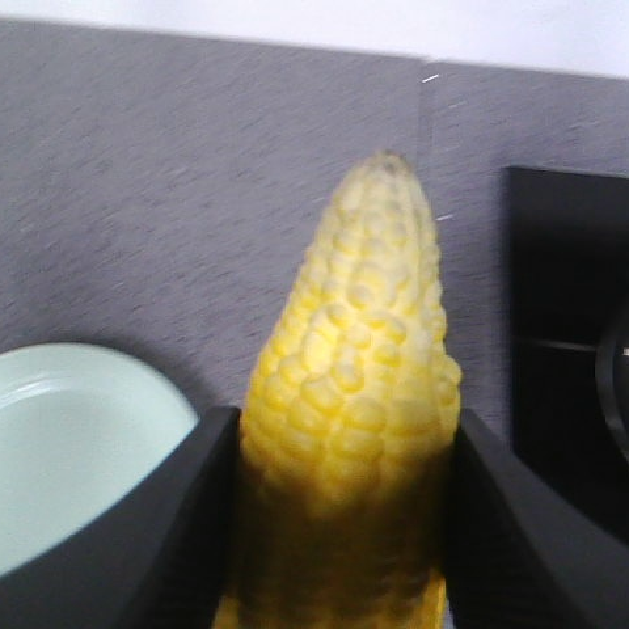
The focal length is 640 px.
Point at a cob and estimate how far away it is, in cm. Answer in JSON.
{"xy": [347, 429], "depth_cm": 9.4}
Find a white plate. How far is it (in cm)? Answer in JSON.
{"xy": [42, 433], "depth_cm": 38.8}
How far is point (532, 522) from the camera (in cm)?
8.1
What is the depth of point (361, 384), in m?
0.095
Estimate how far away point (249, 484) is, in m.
0.103
